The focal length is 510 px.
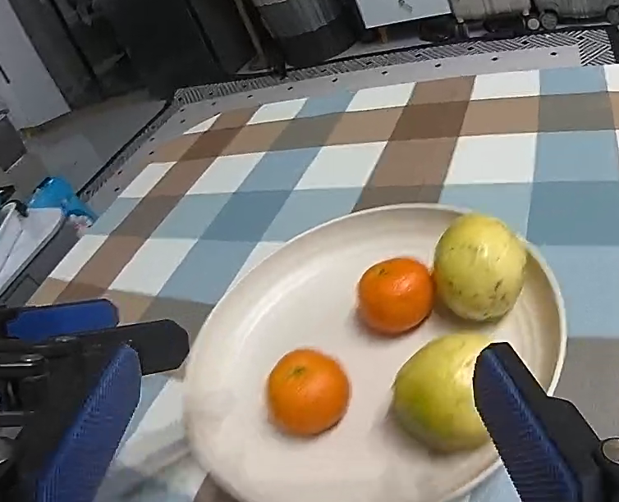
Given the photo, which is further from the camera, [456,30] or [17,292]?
[456,30]

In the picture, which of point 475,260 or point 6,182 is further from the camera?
point 6,182

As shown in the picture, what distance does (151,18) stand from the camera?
6.671 feet

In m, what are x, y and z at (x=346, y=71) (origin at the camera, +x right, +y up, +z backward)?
(0.137, 0.651, -1.753)

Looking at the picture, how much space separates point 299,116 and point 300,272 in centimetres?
26.7

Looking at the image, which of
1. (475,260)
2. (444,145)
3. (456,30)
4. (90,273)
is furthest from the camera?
(456,30)

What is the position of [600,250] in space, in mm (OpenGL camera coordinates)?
(169, -2, -258)

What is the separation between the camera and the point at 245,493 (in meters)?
0.202

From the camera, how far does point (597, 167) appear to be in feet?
1.010

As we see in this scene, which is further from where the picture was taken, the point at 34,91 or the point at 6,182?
the point at 34,91

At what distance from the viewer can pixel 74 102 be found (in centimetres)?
280.1

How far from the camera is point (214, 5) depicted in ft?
6.598

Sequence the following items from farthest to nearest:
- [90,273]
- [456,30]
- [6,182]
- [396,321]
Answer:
[456,30] → [6,182] → [90,273] → [396,321]

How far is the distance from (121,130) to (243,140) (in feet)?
6.523

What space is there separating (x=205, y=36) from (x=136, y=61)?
0.461 metres

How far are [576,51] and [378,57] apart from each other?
2.410ft

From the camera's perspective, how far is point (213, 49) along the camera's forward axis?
81.01 inches

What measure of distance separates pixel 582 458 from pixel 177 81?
243.4 centimetres

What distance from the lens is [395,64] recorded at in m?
1.661

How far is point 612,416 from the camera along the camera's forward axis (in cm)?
18.8

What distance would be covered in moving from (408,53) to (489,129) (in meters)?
1.454

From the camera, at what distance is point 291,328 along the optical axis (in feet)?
0.980

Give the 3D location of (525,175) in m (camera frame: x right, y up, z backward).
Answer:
(0.153, 0.052, -0.331)
